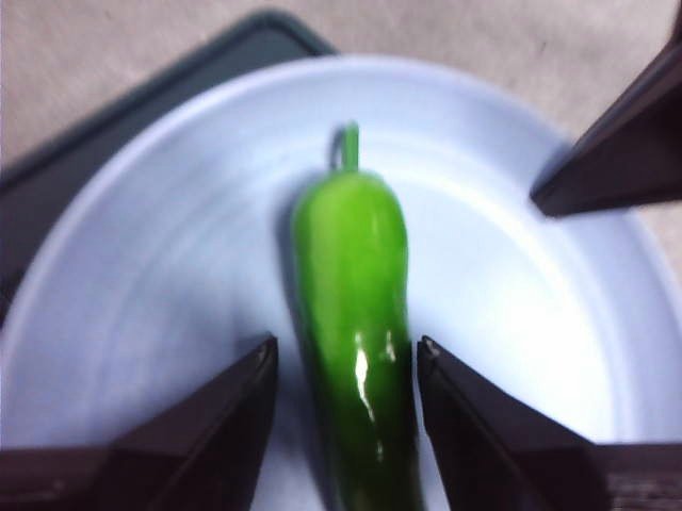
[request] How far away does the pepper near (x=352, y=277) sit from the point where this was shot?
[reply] 12.3cm, roughly.
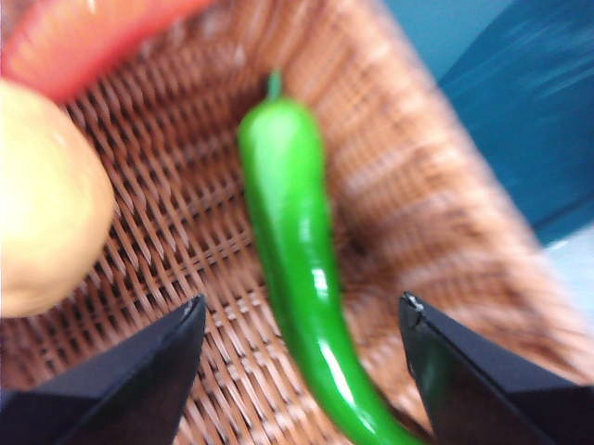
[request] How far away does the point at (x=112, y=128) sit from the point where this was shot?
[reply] 17.5cm, roughly.
